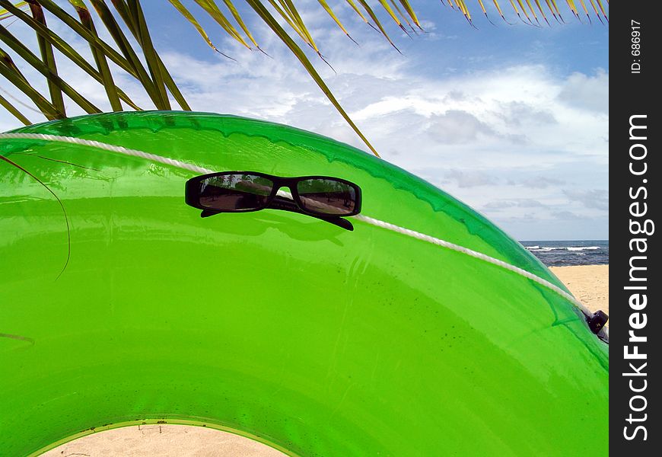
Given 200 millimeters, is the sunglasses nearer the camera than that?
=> no
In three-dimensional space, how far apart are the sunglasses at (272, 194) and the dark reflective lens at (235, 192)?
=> 30 millimeters
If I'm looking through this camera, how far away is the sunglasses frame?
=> 514 millimeters
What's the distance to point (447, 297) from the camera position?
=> 523 millimeters
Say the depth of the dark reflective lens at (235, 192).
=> 514 millimeters
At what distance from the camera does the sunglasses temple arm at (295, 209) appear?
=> 517 millimeters
